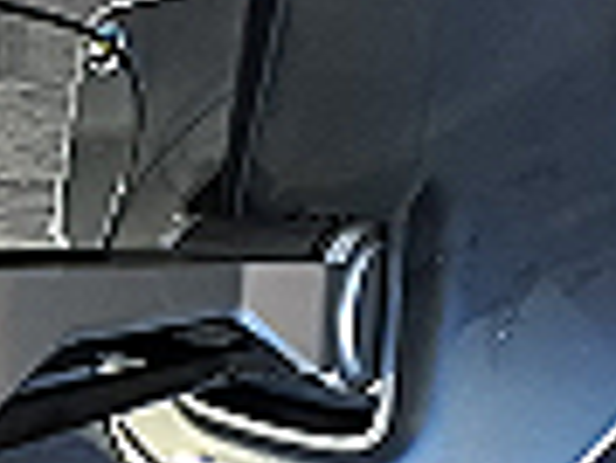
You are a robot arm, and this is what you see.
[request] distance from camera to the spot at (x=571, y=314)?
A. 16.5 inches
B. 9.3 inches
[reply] A
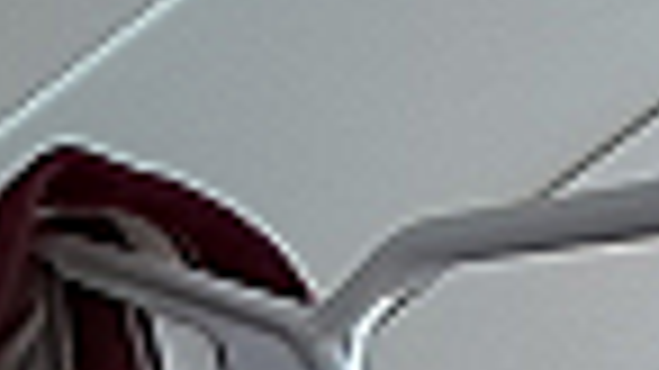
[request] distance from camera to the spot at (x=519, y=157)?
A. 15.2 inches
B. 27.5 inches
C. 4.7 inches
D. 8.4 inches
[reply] A
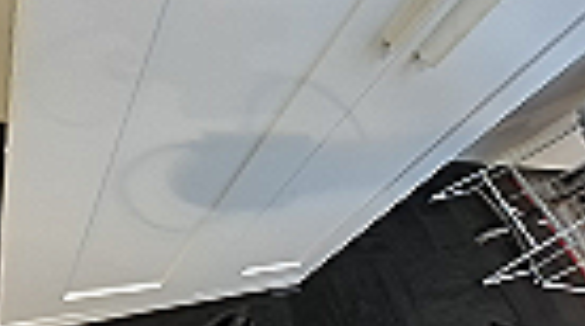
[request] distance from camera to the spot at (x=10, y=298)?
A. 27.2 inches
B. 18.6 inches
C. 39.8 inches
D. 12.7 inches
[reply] A
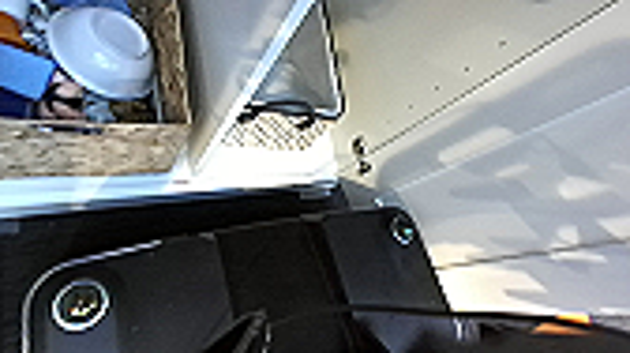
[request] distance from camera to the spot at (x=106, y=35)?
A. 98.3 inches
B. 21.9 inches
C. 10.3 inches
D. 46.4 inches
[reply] B
